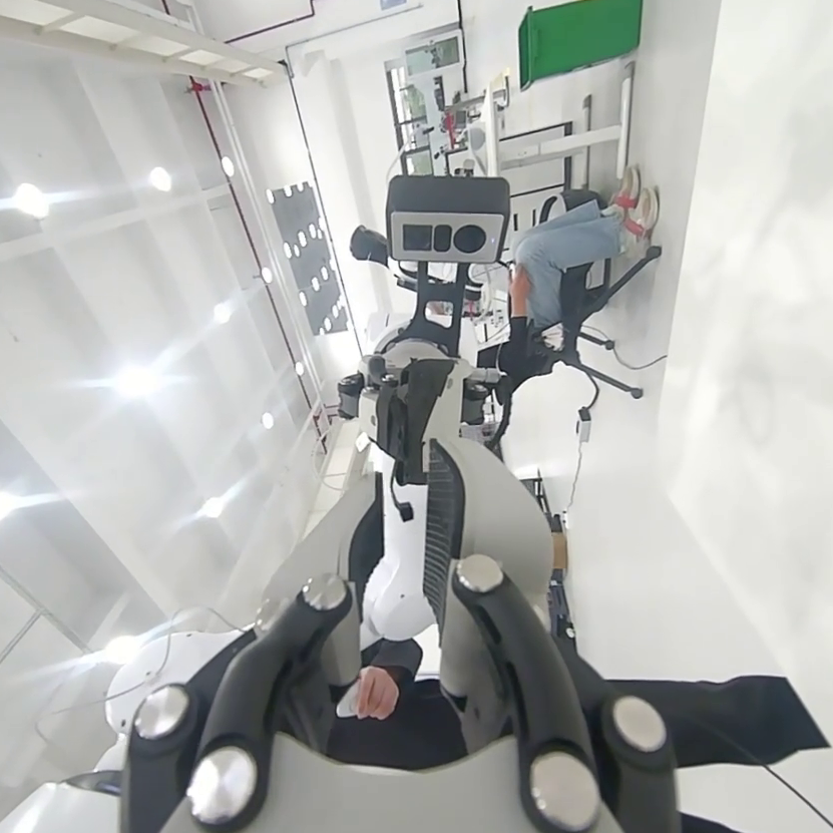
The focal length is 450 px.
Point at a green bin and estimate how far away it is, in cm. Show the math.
Pixel: (561, 39)
Opposite edges: (518, 50), (640, 26)
Size in pixels = sqrt((640 - 518)^2 + (50 - 26)^2) = 124 px
Real size: about 49.0 cm
Distance from the camera = focal length * real size / size in pixels = 450 * 49.0 / 124 = 177.8 cm
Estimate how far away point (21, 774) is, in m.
3.838
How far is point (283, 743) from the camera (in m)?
0.067
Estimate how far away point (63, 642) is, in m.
4.177
